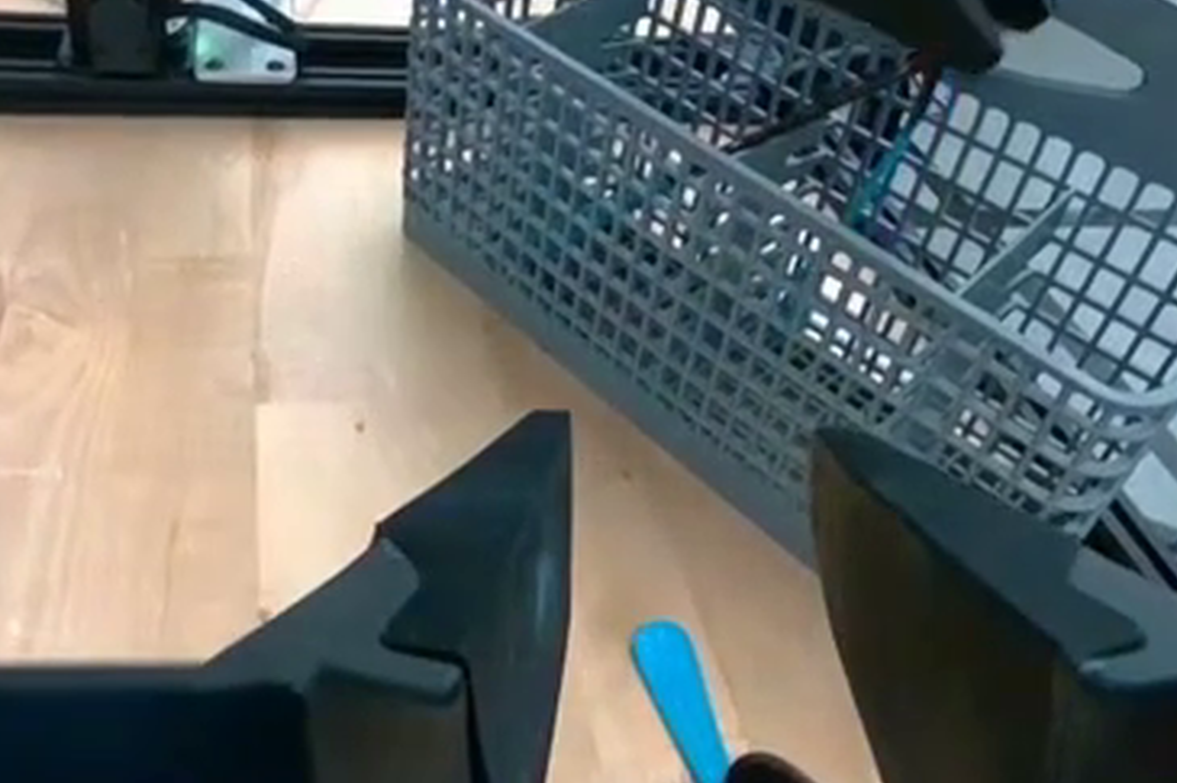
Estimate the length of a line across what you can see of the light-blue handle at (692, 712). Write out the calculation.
True size ≈ 5.1 cm
Endpoints: (648, 624), (724, 776)
Size in pixels = √((724 - 648)² + (776 - 624)²) = 170 px
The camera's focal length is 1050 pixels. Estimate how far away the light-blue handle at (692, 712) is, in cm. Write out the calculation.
Depth = focal length × true size / size in pixels = 1050 × 5.1 / 170 = 31.5 cm
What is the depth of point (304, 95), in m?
0.551
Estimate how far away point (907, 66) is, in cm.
35.4
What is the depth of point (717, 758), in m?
0.310
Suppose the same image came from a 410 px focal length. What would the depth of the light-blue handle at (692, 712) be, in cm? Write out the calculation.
Depth = focal length × true size / size in pixels = 410 × 5.1 / 170 = 12.3 cm
